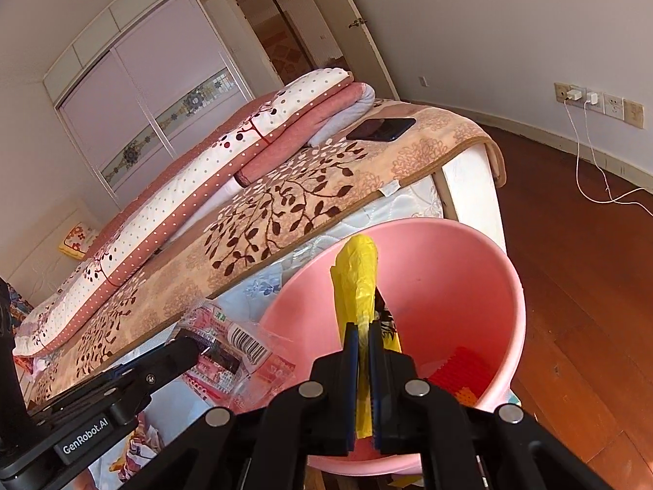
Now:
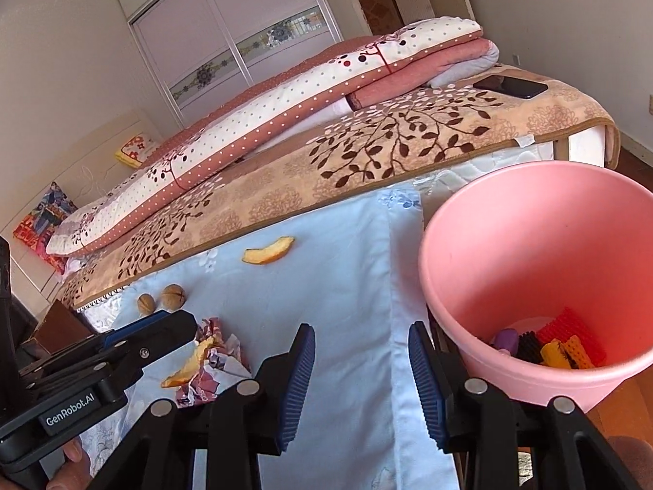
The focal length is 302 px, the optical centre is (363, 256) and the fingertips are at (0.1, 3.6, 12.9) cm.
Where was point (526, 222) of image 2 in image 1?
[383, 282]
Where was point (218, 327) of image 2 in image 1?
[141, 421]
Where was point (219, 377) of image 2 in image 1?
[138, 460]
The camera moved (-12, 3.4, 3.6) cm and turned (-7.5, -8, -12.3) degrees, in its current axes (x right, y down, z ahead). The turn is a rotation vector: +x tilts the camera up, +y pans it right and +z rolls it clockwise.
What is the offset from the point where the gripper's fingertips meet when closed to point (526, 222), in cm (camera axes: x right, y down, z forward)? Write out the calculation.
Same point in image 1: (383, 282)
Lens distortion: too large to triangulate
Depth ~ 28.7 cm
Right of the camera ~ 17.4 cm
Down from the camera ~ -3.6 cm
Offset = (right, down, depth) - fingertips = (17.4, -3.6, 28.7) - (0.1, 3.6, 12.9) = (17.3, -7.2, 15.8) cm
Would closing now pinch that exact spot? no
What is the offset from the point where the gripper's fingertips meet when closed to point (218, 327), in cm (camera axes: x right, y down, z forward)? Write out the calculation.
Same point in image 1: (141, 421)
Lens distortion: too large to triangulate
Depth ~ 27.3 cm
Right of the camera ~ -14.6 cm
Down from the camera ~ 7.2 cm
Offset = (right, down, depth) - fingertips = (-14.6, 7.2, 27.3) - (0.1, 3.6, 12.9) = (-14.7, 3.6, 14.4) cm
Would closing now pinch that exact spot? no
